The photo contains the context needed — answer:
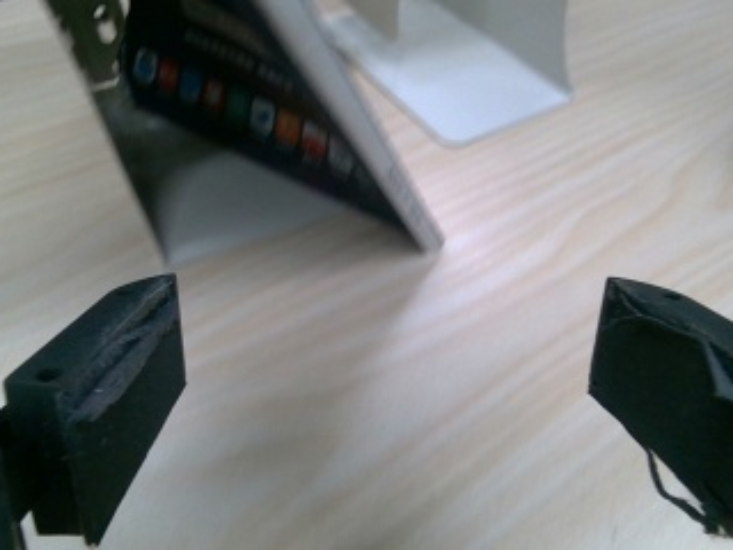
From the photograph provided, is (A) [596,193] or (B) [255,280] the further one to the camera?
(A) [596,193]

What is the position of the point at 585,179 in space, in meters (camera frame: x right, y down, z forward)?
(0.102, -0.044, 0.236)

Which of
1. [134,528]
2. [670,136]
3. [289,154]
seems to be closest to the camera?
[134,528]

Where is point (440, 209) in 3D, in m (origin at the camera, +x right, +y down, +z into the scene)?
(0.032, -0.028, 0.219)

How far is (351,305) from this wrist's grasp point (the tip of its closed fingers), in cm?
7.3

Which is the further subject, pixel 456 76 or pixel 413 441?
pixel 456 76

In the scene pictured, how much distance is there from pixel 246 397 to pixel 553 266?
5.07 inches

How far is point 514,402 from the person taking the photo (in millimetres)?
167

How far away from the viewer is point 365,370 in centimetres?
17.1

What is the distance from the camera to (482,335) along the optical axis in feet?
0.597

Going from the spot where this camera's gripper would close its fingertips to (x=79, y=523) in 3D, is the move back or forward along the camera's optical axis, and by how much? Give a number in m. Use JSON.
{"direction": "back", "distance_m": 0.051}

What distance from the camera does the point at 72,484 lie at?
0.201 ft

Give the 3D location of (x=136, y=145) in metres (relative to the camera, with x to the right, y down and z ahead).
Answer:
(-0.109, -0.061, 0.230)

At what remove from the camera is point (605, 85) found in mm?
284

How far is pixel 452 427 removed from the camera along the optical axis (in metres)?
0.161

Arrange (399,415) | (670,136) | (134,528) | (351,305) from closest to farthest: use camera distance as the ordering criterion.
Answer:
1. (134,528)
2. (399,415)
3. (351,305)
4. (670,136)

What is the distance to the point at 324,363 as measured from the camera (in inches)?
6.75

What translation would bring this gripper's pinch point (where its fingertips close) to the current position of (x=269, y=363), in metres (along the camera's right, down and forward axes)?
(-0.038, 0.023, 0.056)

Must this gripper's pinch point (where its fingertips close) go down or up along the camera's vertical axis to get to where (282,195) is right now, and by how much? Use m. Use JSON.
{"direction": "up", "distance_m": 0.042}

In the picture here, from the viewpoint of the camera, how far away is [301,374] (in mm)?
169

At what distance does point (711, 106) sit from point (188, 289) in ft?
0.942

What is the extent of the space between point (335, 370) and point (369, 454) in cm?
3.1

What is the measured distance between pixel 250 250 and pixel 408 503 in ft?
0.362

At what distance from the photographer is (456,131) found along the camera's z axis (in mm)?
252

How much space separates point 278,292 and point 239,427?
53mm

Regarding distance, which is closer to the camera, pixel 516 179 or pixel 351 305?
pixel 351 305

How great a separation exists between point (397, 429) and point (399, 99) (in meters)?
0.178
